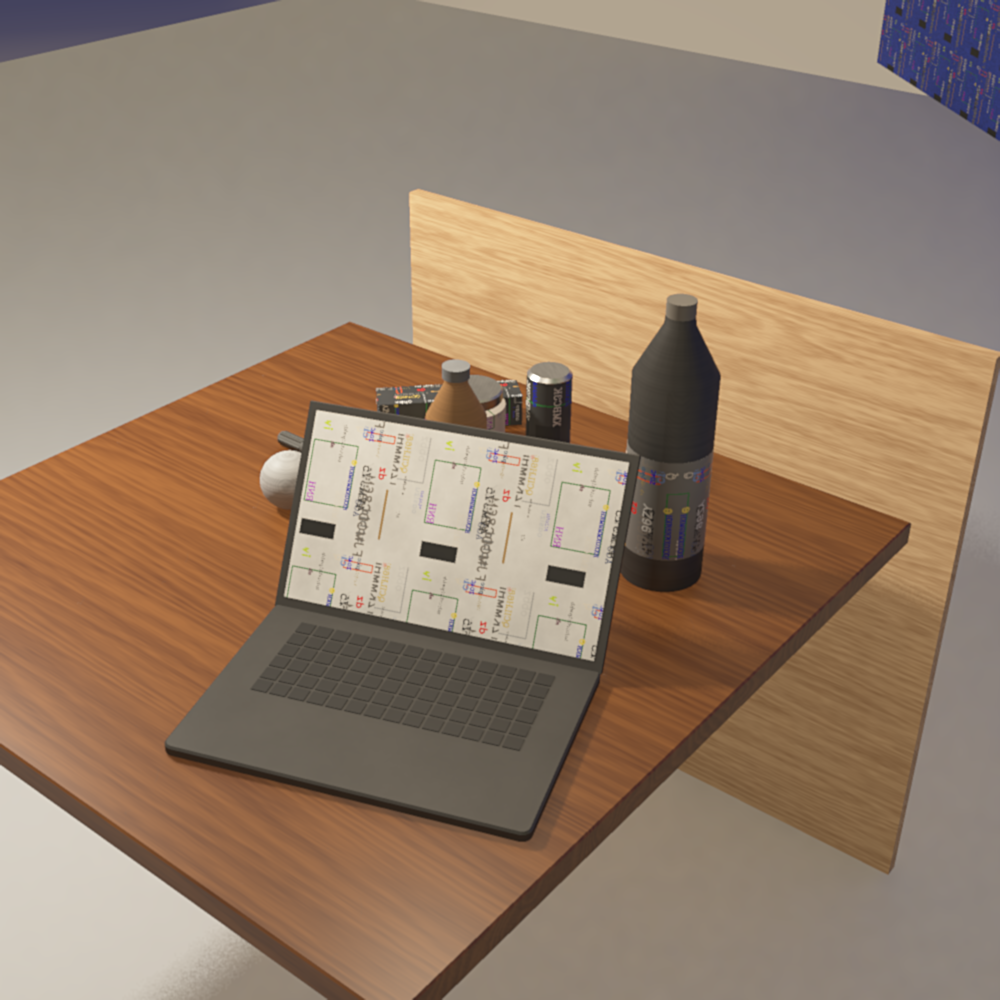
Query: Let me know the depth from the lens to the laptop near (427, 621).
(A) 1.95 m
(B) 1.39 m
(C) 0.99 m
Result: (B) 1.39 m
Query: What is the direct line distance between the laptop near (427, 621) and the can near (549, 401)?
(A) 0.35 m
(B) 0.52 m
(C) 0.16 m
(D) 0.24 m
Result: (A) 0.35 m
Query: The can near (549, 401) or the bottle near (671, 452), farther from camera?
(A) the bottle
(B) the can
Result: (B) the can
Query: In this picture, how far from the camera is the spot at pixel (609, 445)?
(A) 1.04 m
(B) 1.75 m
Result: (B) 1.75 m
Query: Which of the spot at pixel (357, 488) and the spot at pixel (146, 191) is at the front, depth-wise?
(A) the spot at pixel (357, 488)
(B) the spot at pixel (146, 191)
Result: (A) the spot at pixel (357, 488)
